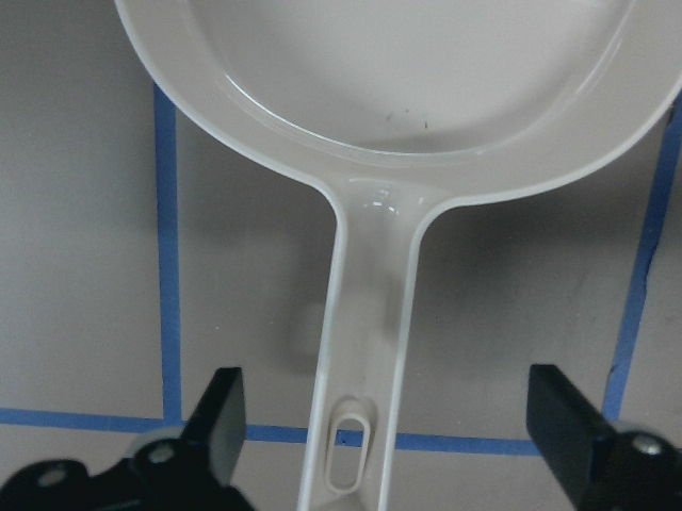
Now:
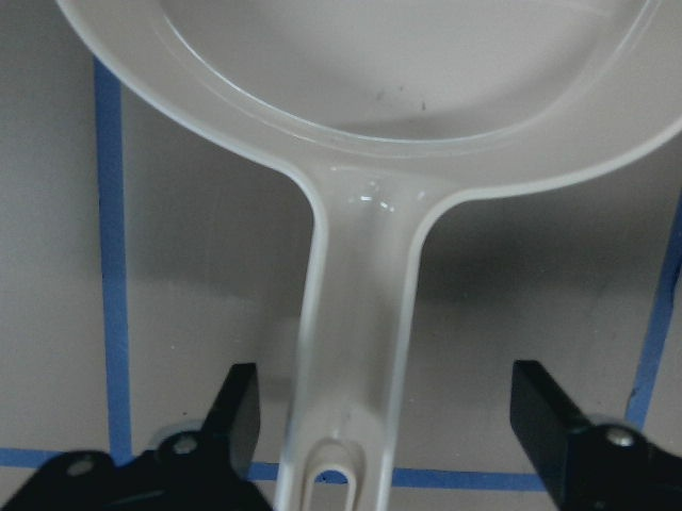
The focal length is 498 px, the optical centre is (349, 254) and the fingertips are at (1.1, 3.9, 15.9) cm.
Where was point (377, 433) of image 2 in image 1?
[386, 399]
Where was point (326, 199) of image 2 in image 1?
[345, 205]
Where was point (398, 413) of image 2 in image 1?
[400, 391]
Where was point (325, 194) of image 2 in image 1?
[344, 201]
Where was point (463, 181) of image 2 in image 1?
[455, 190]
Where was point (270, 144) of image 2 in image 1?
[300, 160]
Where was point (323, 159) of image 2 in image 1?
[342, 172]
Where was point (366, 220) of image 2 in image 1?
[377, 222]
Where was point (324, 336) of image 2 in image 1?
[344, 315]
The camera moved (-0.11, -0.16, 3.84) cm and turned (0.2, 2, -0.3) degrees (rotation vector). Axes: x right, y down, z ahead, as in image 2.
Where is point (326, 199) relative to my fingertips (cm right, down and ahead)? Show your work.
In image 1: (345, 205)
Lens distortion: small
Corrected for the turn = (345, 205) rotated by (-0.2, -2, 0.3) degrees = (328, 207)
Disparity in y = 207 - 199 = 8 px, too small to triangulate
Estimated depth ≈ 14.3 cm
Right of the camera = (x - centre x) × depth / focal length = (326 - 349) × 14.3 / 498 = -0.7 cm
Down from the camera = (y - centre y) × depth / focal length = (199 - 254) × 14.3 / 498 = -1.6 cm
From the fingertips = (right, down, depth) - fingertips = (-0.7, -1.6, 14.3) - (1.1, 3.9, 15.9) = (-1.8, -5.5, -1.6) cm
If I closed now, would that point be between the fingertips? no
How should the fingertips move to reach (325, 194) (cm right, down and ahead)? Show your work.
In image 1: (344, 201)
Lens distortion: small
Corrected for the turn = (344, 201) rotated by (-0.2, -2, 0.3) degrees = (327, 203)
Disparity in y = 203 - 194 = 9 px, too small to triangulate
Estimated depth ≈ 14.3 cm
Right of the camera = (x - centre x) × depth / focal length = (325 - 349) × 14.3 / 498 = -0.7 cm
Down from the camera = (y - centre y) × depth / focal length = (194 - 254) × 14.3 / 498 = -1.7 cm
From the fingertips = (right, down, depth) - fingertips = (-0.7, -1.7, 14.3) - (1.1, 3.9, 15.9) = (-1.8, -5.6, -1.6) cm
If I closed now, would that point be between the fingertips? no
